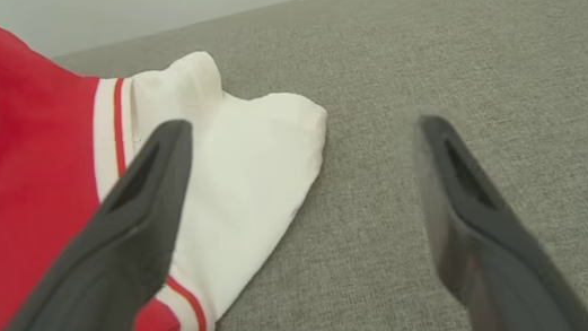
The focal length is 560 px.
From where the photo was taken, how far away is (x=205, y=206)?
0.23m

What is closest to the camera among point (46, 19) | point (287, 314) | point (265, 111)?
point (287, 314)

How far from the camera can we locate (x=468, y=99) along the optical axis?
10.43 inches

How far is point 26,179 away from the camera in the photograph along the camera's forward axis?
0.750 feet

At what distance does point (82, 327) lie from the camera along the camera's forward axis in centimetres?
7.1

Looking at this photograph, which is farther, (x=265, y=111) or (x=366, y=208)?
(x=265, y=111)

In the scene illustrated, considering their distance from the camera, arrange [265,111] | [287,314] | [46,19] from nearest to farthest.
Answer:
[287,314], [265,111], [46,19]

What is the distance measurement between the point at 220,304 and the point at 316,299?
34 millimetres

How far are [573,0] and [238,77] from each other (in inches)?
8.32

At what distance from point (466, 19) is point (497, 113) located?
0.10 meters

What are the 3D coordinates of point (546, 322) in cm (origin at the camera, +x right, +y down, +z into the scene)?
(3.1, 1.9, 7.0)

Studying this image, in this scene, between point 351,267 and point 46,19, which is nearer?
point 351,267

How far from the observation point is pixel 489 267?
0.08m

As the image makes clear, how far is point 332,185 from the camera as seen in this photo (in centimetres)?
24.3

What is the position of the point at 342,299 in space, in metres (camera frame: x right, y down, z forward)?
(0.017, 0.047, 0.204)

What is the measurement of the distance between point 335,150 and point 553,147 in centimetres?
9.5

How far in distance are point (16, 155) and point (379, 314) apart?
0.530ft

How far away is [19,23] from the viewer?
57.2cm

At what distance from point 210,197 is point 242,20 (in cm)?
21.1

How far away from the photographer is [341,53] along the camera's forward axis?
325 millimetres

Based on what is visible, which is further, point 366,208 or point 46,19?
point 46,19

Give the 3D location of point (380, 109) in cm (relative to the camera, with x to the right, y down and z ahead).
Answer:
(4.3, -2.8, 27.3)

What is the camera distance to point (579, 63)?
0.887ft
